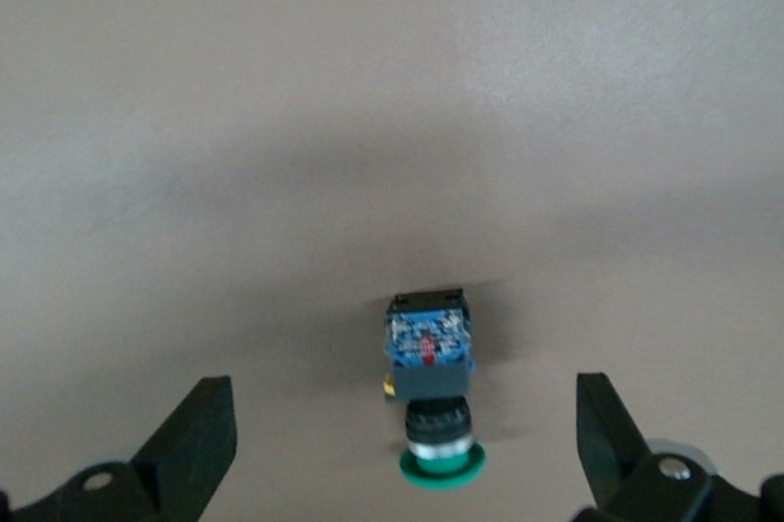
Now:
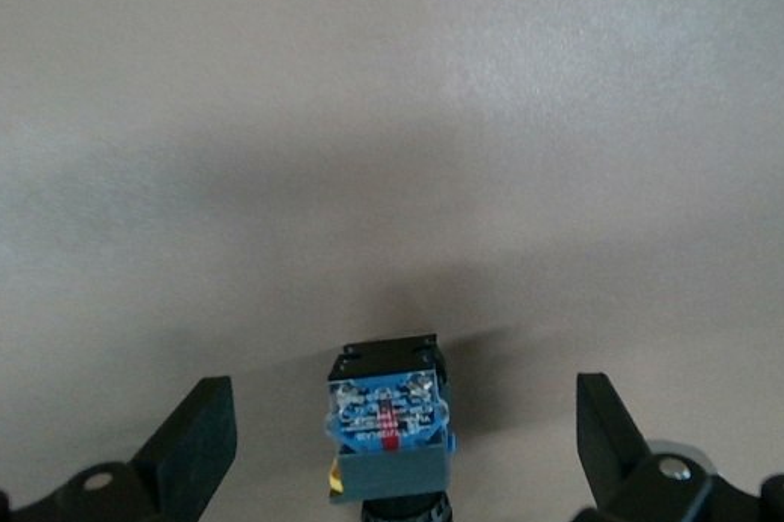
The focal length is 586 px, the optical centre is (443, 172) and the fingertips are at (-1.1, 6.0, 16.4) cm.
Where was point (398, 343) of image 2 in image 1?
[434, 293]
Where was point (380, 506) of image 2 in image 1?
[419, 405]
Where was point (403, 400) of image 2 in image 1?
[439, 330]
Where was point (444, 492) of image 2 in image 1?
[464, 397]
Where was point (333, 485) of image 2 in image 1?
[387, 389]
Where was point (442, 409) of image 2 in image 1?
[466, 338]
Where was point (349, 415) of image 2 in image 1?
[400, 339]
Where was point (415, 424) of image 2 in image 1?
[446, 347]
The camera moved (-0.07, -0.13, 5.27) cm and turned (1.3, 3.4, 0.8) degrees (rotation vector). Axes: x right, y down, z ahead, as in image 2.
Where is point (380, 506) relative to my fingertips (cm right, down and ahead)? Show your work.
In image 1: (419, 405)
Lens distortion: small
Corrected for the turn = (419, 405) rotated by (-1.3, -3.4, -0.8) degrees = (387, 422)
Disparity in y = 422 − 506 = -84 px
Pixels from centre = 422 − 172 = 250 px
Depth = (focal length × move down − pixels from centre × move ahead) ÷ disparity = (586 × (-0.13) − 250 × 5.27) ÷ (-84) = (-76.18 − 1317.5) ÷ (-84) = -1393.68 ÷ (-84) = 16.6 cm
Right of the camera = (x − centre x) × depth ÷ focal length = (380 − 443) × 16.6 ÷ 586 = -1.8 cm
Down from the camera = (y − centre y) × depth ÷ focal length = (506 − 172) × 16.6 ÷ 586 = 9.5 cm
Offset = (right, down, depth) − fingertips = (-1.8, 9.5, 16.6) − (-1.1, 6.0, 16.4) = (-0.7, 3.5, 0.2) cm
Is that point where the fingertips would close? no
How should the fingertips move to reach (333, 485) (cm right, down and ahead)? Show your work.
In image 1: (387, 389)
Lens distortion: small
Corrected for the turn = (387, 389) rotated by (-1.3, -3.4, -0.8) degrees = (354, 407)
Disparity in y = 407 − 485 = -78 px
Pixels from centre = 407 − 172 = 235 px
Depth = (focal length × move down − pixels from centre × move ahead) ÷ disparity = (586 × (-0.13) − 235 × 5.27) ÷ (-78) = (-76.18 − 1238.45) ÷ (-78) = -1314.63 ÷ (-78) = 16.9 cm
Right of the camera = (x − centre x) × depth ÷ focal length = (333 − 443) × 16.9 ÷ 586 = -3.2 cm
Down from the camera = (y − centre y) × depth ÷ focal length = (485 − 172) × 16.9 ÷ 586 = 9.0 cm
Offset = (right, down, depth) − fingertips = (-3.2, 9.0, 16.9) − (-1.1, 6.0, 16.4) = (-2.1, 3.0, 0.5) cm
Is that point where the fingertips would close? no
